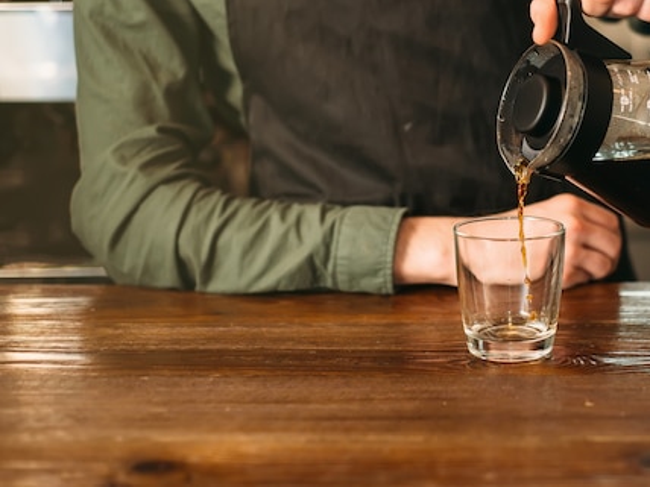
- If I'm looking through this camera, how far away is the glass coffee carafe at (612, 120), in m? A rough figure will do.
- 1.1 metres.
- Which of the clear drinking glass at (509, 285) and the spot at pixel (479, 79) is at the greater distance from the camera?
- The spot at pixel (479, 79).
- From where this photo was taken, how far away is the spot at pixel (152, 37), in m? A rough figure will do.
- 1.5 metres.
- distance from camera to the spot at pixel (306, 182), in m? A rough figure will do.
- 1.5 metres.
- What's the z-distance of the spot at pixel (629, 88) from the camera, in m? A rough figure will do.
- 1.1 metres.
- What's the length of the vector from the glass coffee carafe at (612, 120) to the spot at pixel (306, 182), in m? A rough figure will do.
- 0.4 metres.
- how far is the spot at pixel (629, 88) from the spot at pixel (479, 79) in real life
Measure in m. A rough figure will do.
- 0.3 metres.
